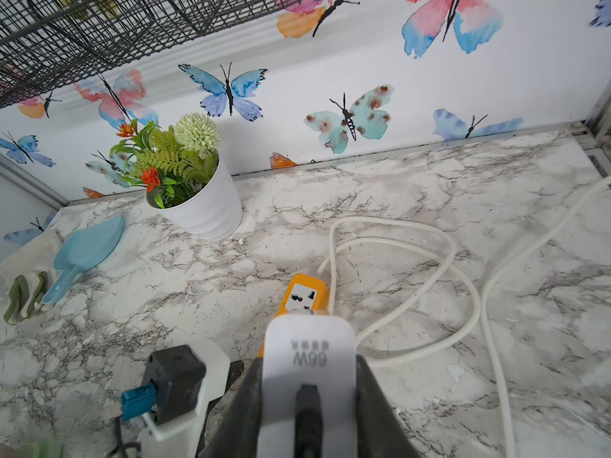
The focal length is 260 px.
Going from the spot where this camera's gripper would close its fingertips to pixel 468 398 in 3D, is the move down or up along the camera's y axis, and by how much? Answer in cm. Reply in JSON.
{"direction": "down", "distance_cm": 10.4}

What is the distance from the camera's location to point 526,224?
1.080 feet

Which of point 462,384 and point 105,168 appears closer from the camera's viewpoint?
point 462,384

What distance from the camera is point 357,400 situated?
0.079 meters

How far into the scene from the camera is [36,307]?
1.526ft

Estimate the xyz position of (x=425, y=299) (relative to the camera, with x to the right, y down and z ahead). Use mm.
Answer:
(145, 79, 314)

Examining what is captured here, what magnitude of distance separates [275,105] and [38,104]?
18.24 inches

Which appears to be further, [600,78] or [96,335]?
[96,335]

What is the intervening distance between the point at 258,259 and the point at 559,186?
1.399ft

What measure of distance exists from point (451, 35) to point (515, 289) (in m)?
0.303

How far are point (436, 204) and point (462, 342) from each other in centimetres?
17.9

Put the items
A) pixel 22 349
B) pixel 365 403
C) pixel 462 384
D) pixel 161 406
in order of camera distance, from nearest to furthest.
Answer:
pixel 365 403, pixel 161 406, pixel 462 384, pixel 22 349

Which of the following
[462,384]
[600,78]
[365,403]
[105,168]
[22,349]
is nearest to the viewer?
[365,403]

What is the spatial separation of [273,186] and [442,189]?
0.288 meters

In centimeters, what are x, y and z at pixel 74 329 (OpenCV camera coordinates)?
(-40.1, 16.2, 43.6)

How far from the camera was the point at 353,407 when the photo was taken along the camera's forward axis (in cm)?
7.5

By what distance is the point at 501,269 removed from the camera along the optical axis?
30.2 cm

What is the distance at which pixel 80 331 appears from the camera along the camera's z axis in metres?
0.430

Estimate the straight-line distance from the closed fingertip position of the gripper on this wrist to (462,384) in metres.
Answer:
0.249

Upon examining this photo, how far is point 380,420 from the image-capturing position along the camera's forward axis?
0.067m

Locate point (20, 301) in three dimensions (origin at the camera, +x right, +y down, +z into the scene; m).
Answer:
(-0.528, 0.125, 0.464)

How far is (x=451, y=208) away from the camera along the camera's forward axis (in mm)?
370

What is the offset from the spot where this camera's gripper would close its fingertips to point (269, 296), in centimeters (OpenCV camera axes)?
(-5.1, 4.1, 27.5)

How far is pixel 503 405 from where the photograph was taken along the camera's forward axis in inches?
9.56

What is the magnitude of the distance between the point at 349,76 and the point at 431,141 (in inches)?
7.25

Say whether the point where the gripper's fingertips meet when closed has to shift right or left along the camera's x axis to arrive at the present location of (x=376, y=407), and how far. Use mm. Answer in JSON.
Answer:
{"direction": "right", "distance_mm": 21}

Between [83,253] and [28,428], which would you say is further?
[83,253]
